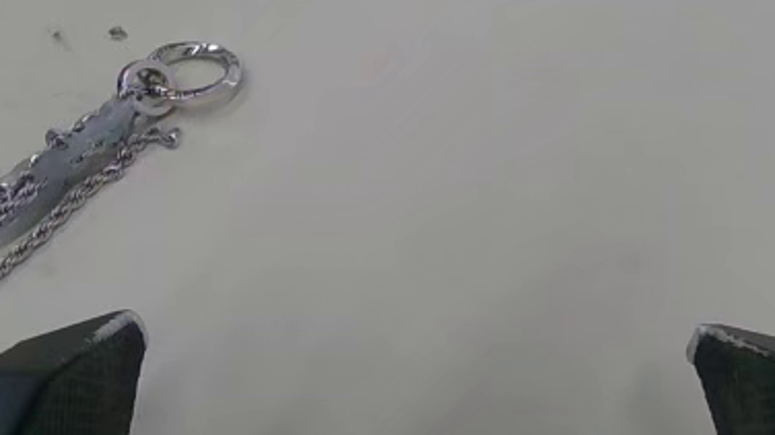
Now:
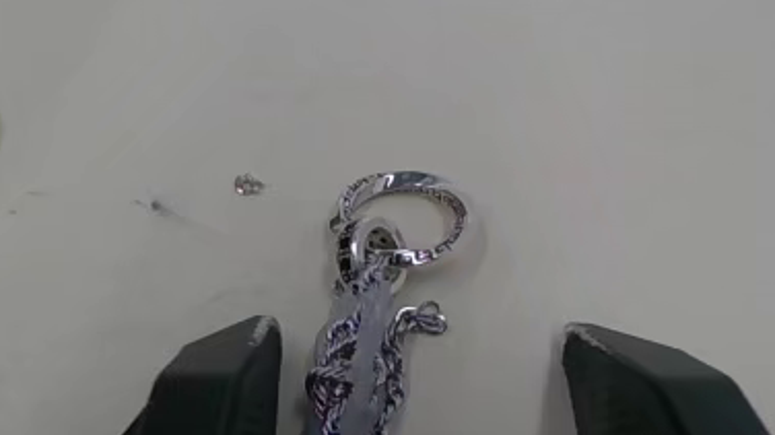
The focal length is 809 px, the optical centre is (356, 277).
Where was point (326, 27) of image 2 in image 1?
out of view
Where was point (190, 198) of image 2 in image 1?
[78, 33]
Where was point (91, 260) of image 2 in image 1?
[2, 56]
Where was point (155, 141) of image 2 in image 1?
out of view
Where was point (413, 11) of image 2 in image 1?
out of view
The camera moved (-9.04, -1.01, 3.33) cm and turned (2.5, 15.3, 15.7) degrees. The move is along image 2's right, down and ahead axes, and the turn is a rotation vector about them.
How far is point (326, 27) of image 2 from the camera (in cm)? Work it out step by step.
Same point in image 1: out of view, so can't triangulate
Depth ≈ 14.1 cm
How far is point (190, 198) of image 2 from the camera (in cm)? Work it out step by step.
Same point in image 1: (78, 33)
Lens distortion: small
With the camera's turn undone = (78, 33) rotated by (-2.5, -15.3, -15.7) degrees = (-251, 165)
Shift in x = -251 - 190 = -441 px
Pixels from centre = -251 - 356 = -607 px
Depth = (focal length * move right - pixels from centre * move ahead) / shift = (809 * (-9.04) - (-607) * 3.33) / (-441) = (-7313.36 - (-2021.31)) / (-441) = -5292.05 / (-441) = 12.0 cm
